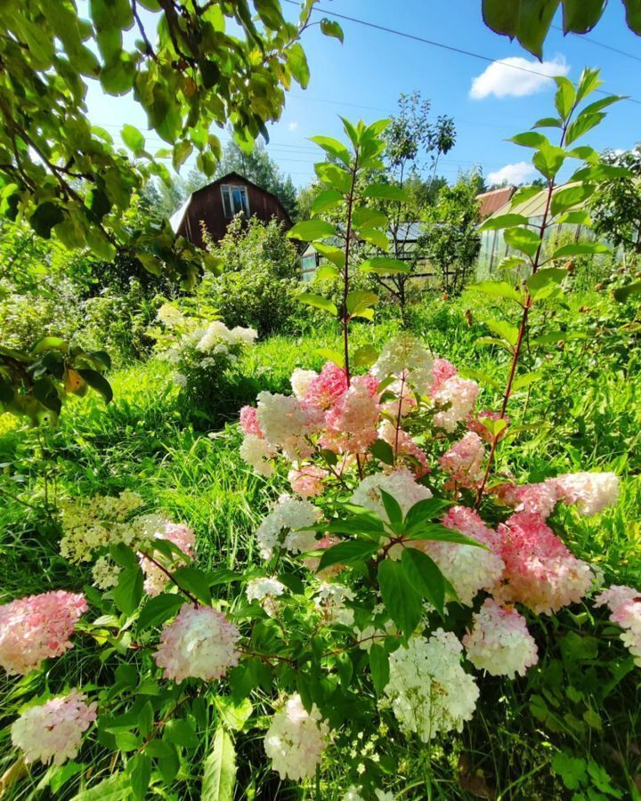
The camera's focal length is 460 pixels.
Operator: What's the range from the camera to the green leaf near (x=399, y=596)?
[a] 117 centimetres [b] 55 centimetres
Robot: [b]
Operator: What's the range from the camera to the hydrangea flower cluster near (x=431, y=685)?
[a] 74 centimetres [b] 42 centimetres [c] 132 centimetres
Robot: [a]
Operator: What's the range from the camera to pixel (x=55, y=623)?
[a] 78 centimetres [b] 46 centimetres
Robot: [a]
